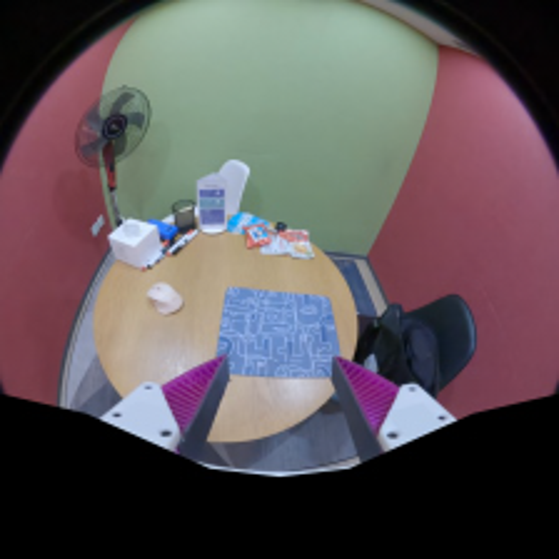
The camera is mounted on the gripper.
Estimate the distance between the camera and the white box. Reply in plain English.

The camera is separated from the white box by 52.8 cm.

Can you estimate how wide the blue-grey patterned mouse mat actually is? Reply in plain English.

For the blue-grey patterned mouse mat, the width is 29.7 cm.

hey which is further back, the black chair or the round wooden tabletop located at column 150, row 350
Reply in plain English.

In this photo, of the black chair and the round wooden tabletop, the more distant one is the black chair.

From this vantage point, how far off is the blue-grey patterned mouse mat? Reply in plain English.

The camera is separated from the blue-grey patterned mouse mat by 53.9 cm.

